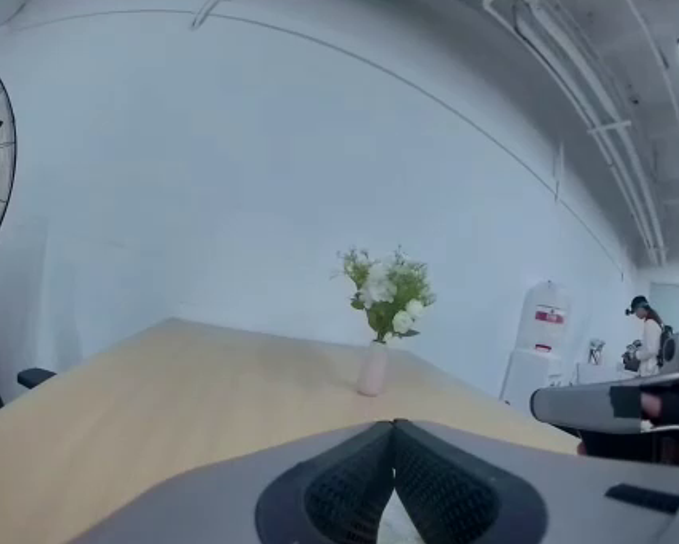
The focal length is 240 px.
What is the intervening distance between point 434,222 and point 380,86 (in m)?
0.738

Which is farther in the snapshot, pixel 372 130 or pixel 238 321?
pixel 372 130

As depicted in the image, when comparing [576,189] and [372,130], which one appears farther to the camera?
[576,189]

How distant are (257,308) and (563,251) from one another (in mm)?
2214

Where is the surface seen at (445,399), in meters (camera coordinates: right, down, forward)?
(0.260, 0.322, 0.510)

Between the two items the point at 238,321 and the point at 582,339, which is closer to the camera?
the point at 238,321

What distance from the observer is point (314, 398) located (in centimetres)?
43.8

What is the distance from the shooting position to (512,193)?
1.285 m

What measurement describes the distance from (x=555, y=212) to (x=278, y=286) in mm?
2052

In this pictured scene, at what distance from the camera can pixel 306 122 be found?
976 millimetres

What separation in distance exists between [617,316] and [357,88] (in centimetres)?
420.3

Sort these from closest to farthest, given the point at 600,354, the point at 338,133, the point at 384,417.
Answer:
1. the point at 384,417
2. the point at 338,133
3. the point at 600,354

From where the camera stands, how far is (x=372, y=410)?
16.28 inches

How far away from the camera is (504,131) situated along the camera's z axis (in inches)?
51.03

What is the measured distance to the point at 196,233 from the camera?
0.867 m

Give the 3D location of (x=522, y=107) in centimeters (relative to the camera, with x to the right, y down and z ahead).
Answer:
(131.3, -135.8, 137.9)

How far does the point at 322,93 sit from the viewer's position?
99.5 centimetres

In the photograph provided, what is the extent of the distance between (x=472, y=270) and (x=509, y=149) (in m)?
0.936

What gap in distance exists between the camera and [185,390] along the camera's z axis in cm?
36.4

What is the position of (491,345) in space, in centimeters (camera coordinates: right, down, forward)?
(90.6, 42.9, 120.4)

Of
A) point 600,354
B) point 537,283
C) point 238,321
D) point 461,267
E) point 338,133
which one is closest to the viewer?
point 238,321

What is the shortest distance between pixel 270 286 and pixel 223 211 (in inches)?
12.91

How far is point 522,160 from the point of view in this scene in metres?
1.334
